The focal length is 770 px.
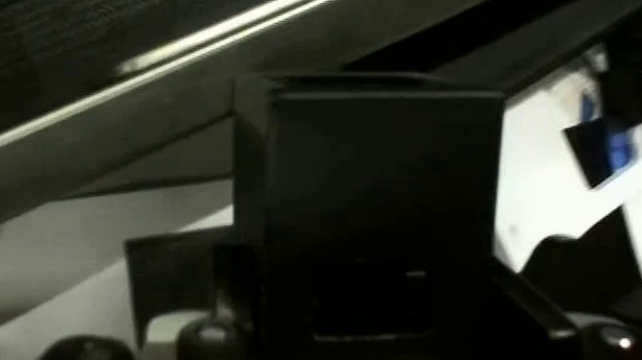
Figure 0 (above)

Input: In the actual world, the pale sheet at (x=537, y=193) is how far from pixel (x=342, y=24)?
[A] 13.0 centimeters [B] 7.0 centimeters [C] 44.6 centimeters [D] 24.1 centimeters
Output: A
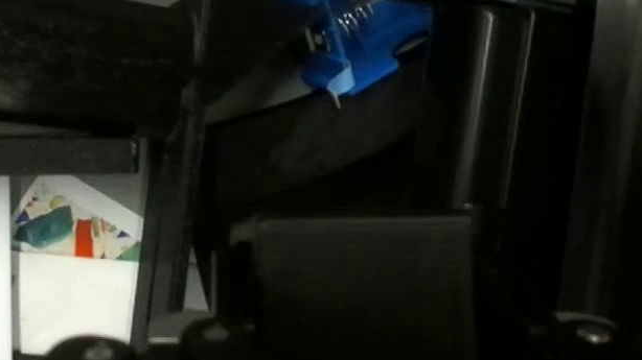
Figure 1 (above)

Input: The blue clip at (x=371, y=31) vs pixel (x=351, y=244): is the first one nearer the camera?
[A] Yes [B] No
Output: B
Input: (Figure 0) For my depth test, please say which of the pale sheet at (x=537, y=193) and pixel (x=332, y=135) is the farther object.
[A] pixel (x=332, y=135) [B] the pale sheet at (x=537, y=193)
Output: B
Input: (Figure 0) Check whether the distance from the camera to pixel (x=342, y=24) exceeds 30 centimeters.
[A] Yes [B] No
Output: B
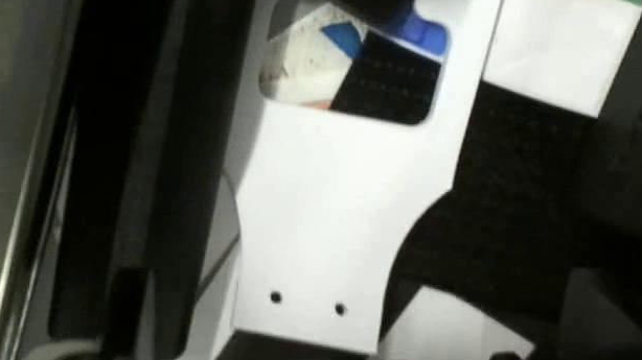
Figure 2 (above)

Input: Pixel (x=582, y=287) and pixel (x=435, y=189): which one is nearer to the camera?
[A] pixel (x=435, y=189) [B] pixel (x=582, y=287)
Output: B
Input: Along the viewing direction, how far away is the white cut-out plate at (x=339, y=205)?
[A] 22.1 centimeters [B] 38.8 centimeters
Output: A
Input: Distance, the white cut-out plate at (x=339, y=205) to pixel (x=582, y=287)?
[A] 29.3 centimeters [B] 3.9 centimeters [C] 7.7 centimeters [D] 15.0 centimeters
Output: C
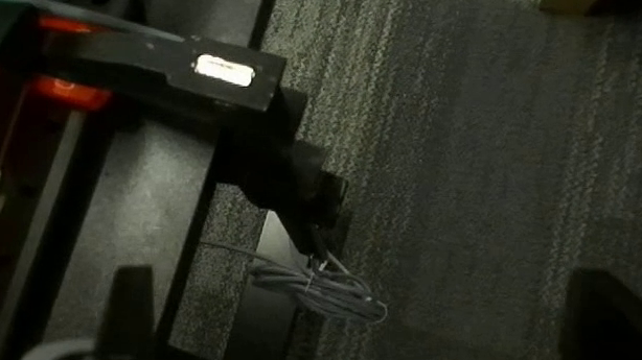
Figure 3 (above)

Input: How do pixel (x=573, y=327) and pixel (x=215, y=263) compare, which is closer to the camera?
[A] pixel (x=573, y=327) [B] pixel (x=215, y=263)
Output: A
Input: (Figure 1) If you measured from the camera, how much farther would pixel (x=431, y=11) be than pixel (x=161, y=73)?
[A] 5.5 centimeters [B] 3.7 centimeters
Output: A
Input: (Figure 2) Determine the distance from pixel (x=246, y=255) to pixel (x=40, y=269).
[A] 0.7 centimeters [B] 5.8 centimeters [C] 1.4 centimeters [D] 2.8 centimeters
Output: B
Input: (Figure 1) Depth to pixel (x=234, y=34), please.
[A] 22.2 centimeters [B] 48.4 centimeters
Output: A
